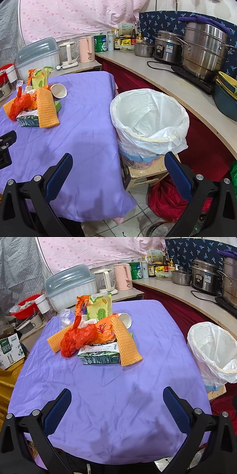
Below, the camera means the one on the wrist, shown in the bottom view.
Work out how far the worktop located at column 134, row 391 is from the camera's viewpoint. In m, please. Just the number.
0.255
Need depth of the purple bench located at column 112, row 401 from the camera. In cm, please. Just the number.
24.5
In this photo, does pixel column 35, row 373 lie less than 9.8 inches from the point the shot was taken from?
No
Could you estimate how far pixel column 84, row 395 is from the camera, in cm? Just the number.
26.2
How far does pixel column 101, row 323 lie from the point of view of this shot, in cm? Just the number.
33.9
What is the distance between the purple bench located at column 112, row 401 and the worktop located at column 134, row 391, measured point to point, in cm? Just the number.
5.7
